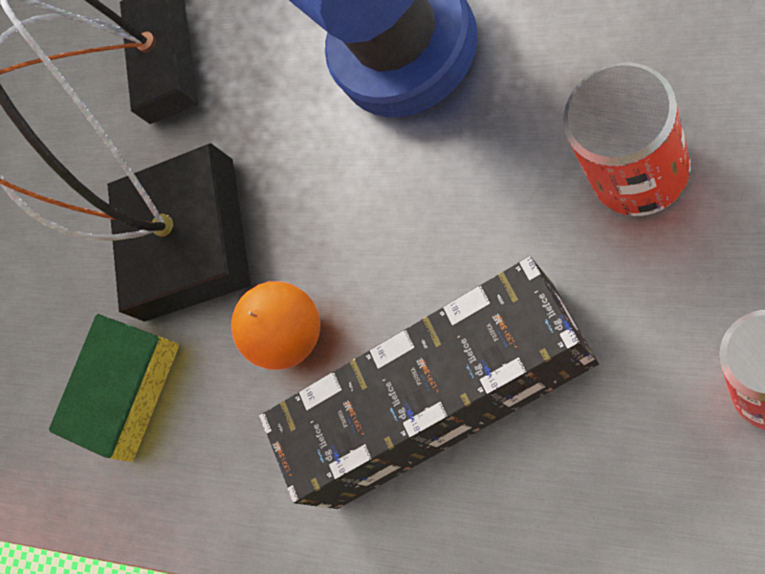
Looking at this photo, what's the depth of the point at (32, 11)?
roughly 103.4 cm
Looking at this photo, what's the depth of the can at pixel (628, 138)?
roughly 62.1 cm
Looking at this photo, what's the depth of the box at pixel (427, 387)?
roughly 66.4 cm
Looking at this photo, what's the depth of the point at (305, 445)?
roughly 68.8 cm
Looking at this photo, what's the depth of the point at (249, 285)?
roughly 82.9 cm
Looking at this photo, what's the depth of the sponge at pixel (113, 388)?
roughly 81.5 cm
